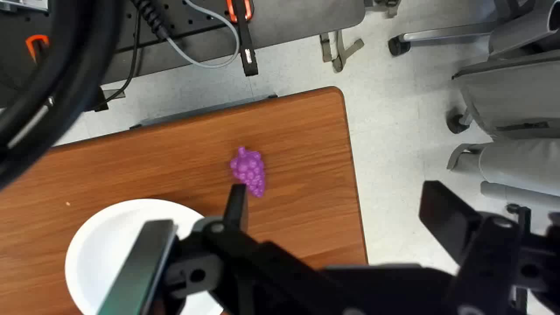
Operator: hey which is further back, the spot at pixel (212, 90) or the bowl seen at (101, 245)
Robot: spot at pixel (212, 90)
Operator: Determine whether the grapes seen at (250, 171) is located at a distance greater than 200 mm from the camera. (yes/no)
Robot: Yes.
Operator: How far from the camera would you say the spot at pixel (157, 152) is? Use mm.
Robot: 438
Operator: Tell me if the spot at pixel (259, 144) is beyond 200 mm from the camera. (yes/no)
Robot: Yes.
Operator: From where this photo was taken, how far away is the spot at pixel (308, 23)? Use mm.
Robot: 455
